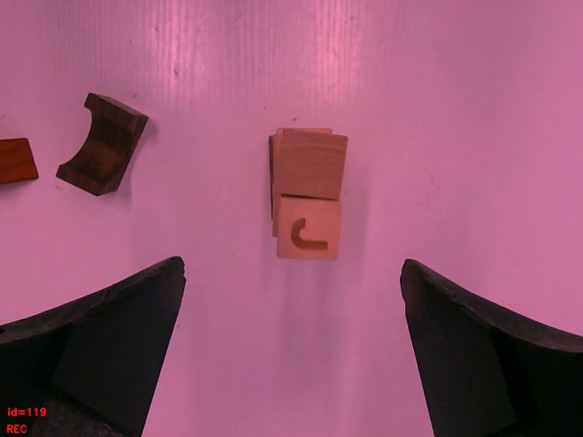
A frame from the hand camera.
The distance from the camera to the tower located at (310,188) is 177 mm.
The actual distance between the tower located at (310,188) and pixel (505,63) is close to 194 mm.
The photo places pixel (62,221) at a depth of 285 mm.
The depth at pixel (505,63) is 264 mm.
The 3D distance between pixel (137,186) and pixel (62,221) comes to 64 mm.
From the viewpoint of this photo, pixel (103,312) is 93 mm away.
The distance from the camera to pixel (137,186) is 280 mm.
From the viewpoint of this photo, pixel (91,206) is 283 mm away.
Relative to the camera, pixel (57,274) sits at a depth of 294 mm.
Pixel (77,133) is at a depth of 272 mm.
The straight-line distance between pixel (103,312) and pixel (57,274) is 242 mm.
